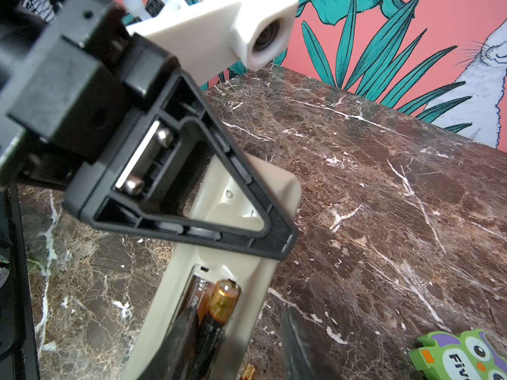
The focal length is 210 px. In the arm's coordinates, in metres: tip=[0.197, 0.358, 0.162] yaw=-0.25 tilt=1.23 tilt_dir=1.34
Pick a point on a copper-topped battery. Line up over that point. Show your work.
Copper-topped battery: pixel (222, 304)
Going straight down, the gripper lands at: (236, 319)
Error right in the image: about -0.005 m
Error up in the image: about 0.003 m
Image right, in the arm's axes = (cos(yaw), sin(yaw)) = (cos(-0.25), sin(-0.25)) = (0.969, -0.247)
Image up, in the arm's axes = (-sin(yaw), cos(yaw)) = (0.247, 0.969)
Move = error right * image right + error up * image up = -0.005 * (0.969, -0.247) + 0.003 * (0.247, 0.969) = (-0.004, 0.004) m
New position = tip + move = (0.197, 0.358) + (-0.004, 0.004) = (0.193, 0.362) m
Distance to move = sqrt((-0.004)^2 + 0.004^2) = 0.006 m
Lined up to begin with (within 0.02 m)? 0.006 < 0.02, so yes
